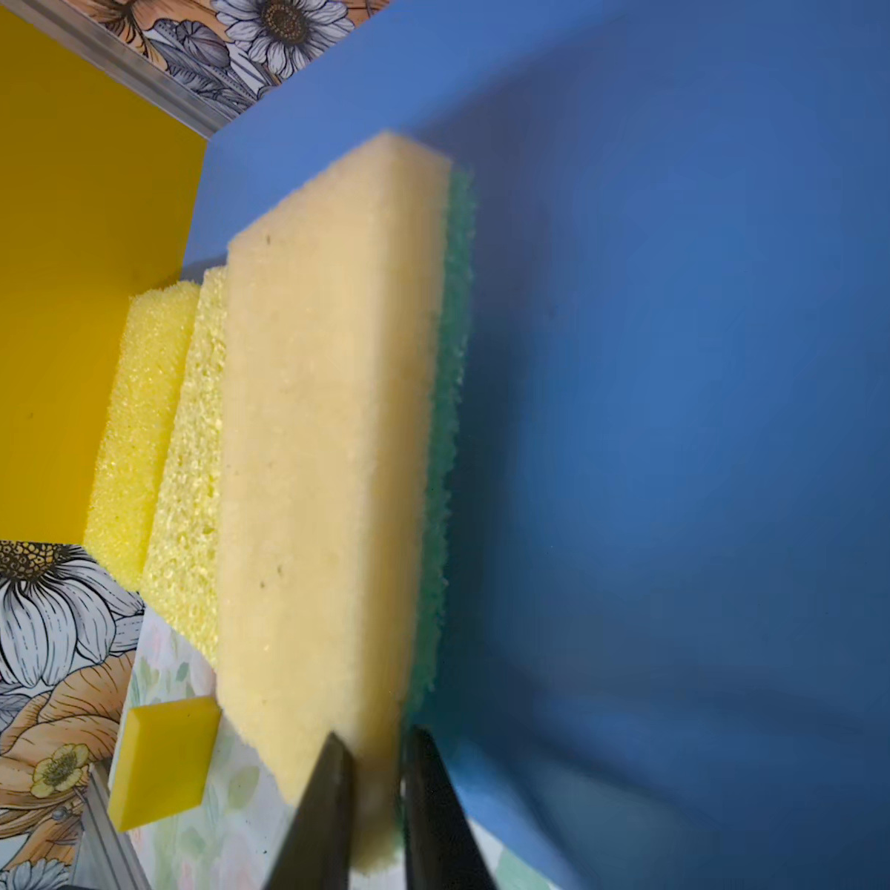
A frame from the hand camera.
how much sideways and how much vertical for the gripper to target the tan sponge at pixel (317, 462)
left: 0.4 inches, up: 1.7 inches
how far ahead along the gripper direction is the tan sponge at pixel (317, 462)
1.1 inches
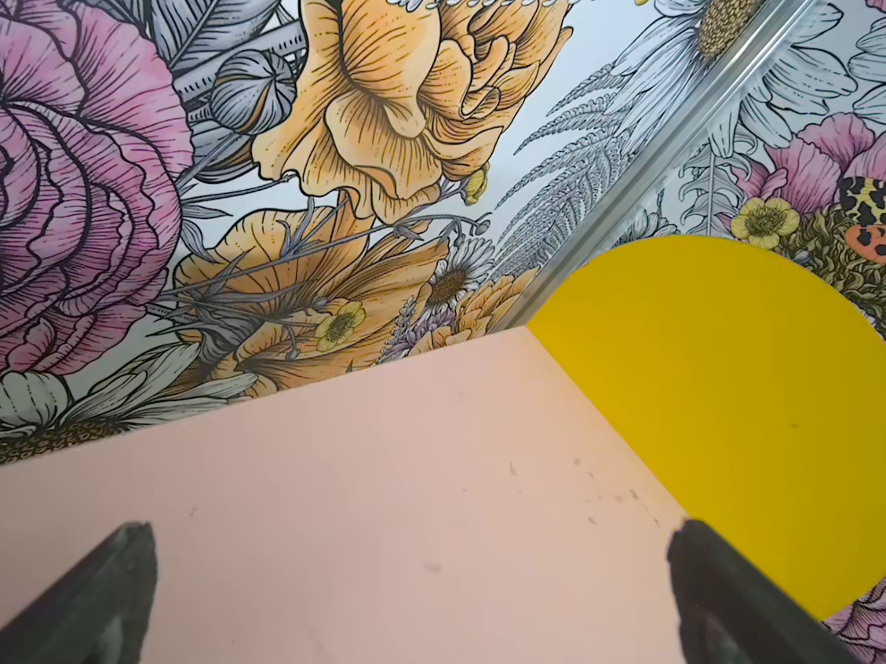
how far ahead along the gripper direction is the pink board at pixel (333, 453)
2.9 inches
